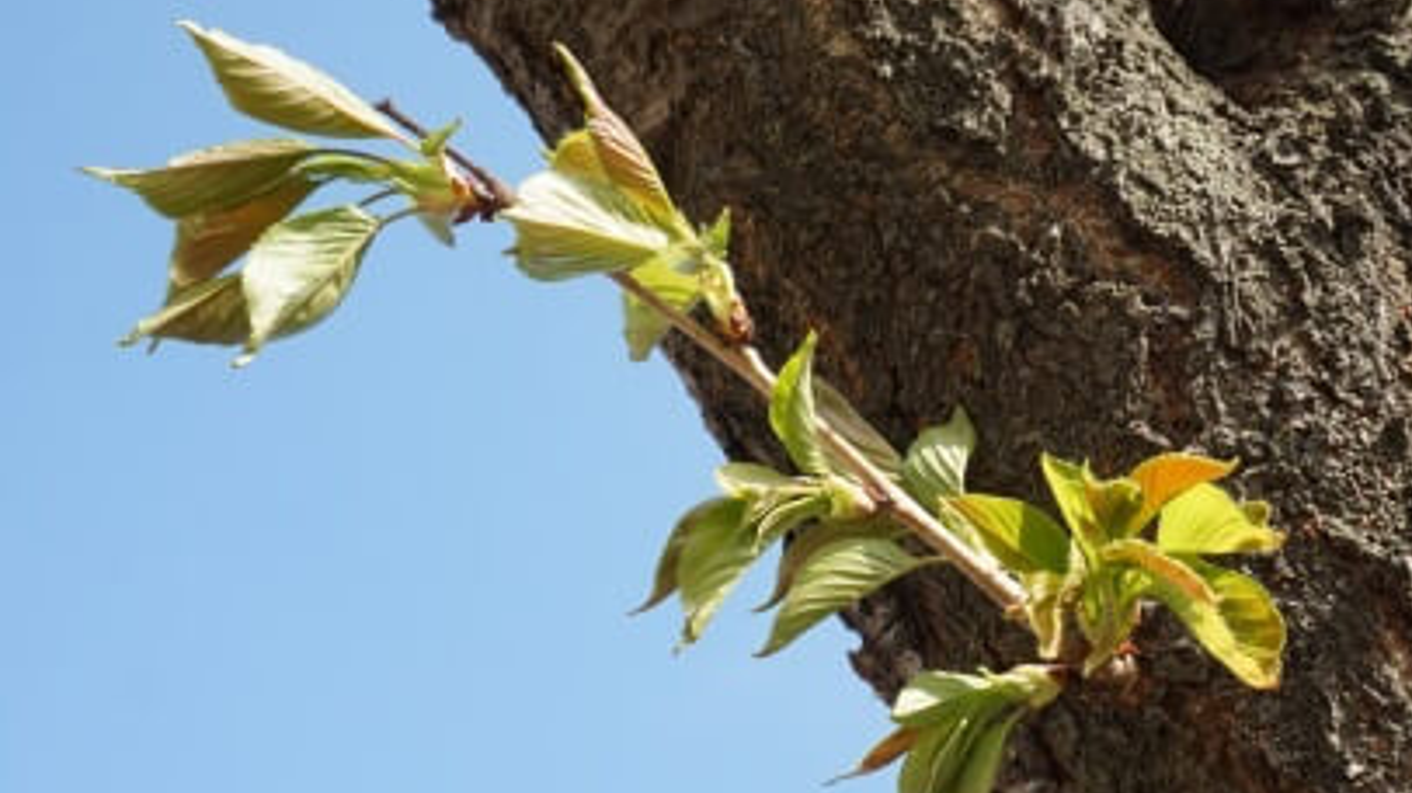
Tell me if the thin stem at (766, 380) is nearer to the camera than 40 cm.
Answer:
No.
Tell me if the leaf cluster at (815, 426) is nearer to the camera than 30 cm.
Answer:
No.
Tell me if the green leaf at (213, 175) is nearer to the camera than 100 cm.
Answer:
Yes.
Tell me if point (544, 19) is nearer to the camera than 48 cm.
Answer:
No.
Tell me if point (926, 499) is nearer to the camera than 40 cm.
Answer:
No.
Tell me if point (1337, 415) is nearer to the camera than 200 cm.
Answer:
Yes.
